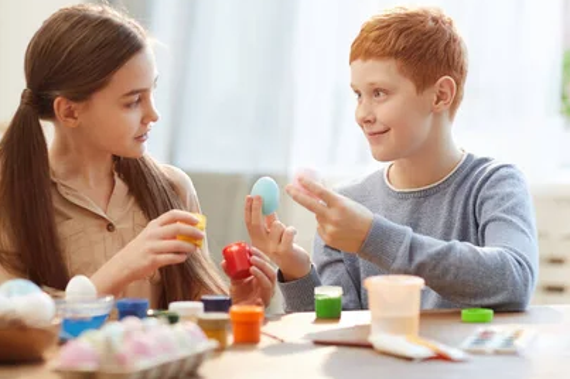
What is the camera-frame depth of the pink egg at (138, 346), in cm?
189.1
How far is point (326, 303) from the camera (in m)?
2.27
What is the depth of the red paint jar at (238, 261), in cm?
233.7
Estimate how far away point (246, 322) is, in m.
2.13
